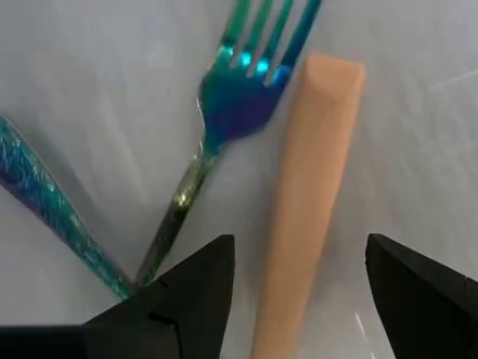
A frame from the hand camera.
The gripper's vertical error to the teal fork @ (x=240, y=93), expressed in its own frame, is 1.8 inches up.
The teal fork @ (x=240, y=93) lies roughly 2.2 inches from the fingertips.
